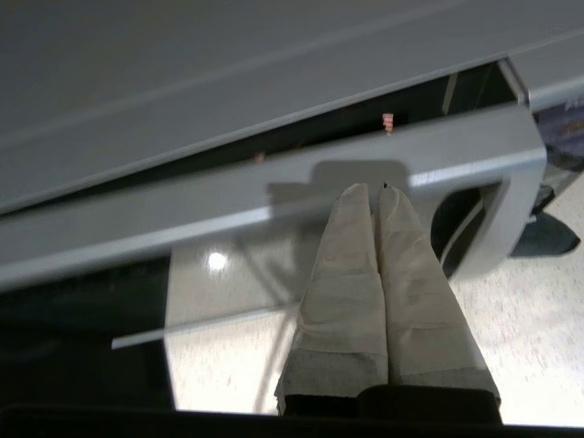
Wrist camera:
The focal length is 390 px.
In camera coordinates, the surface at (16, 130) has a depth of 26.4 cm.
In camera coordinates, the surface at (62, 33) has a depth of 28.9 cm.
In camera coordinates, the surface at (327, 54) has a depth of 23.1 cm.
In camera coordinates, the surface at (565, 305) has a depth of 40.0 cm.
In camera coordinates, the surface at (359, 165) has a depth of 20.0 cm.
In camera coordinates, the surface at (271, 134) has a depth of 22.9 cm.
